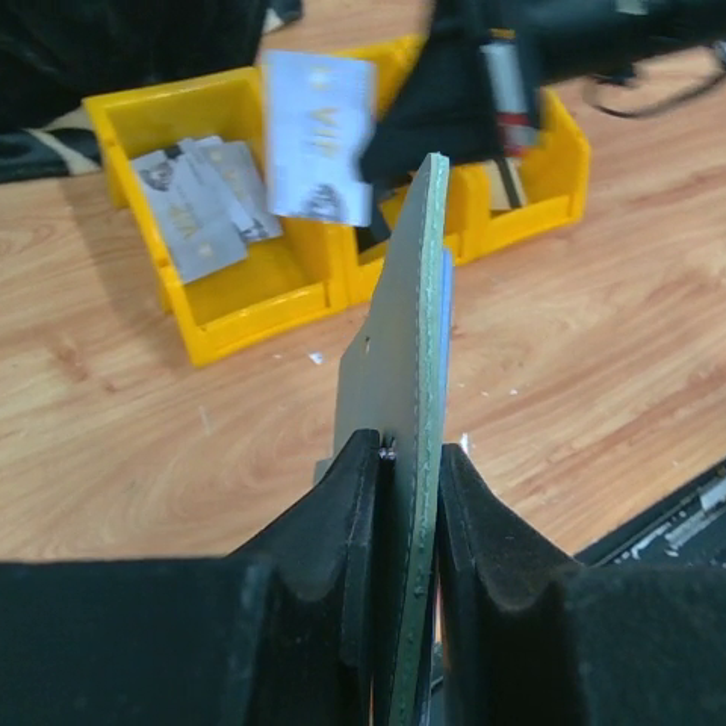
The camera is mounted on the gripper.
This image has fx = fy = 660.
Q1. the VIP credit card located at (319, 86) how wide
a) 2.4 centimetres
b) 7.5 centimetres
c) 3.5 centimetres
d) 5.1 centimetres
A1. d) 5.1 centimetres

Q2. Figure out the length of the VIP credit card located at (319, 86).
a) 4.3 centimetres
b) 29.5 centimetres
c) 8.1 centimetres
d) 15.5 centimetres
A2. c) 8.1 centimetres

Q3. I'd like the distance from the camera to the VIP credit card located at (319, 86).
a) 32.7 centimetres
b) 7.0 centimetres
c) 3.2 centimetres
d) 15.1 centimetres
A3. a) 32.7 centimetres

